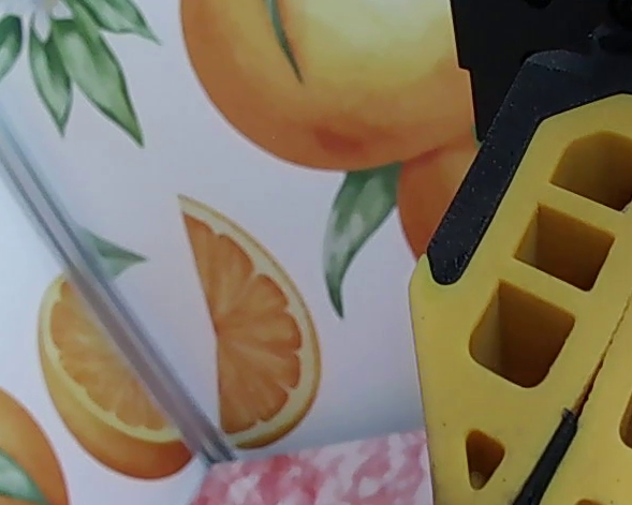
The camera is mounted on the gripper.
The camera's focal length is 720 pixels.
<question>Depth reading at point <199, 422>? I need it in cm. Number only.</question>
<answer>91.3</answer>
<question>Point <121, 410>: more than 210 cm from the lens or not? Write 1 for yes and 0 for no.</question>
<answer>0</answer>
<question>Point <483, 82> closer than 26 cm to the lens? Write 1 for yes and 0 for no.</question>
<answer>1</answer>
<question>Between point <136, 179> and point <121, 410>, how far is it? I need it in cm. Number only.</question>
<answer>28.1</answer>
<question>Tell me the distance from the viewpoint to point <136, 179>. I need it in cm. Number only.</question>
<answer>77.0</answer>
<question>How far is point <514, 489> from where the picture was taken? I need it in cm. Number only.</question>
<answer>7.0</answer>
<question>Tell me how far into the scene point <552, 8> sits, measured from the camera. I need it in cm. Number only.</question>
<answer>10.6</answer>
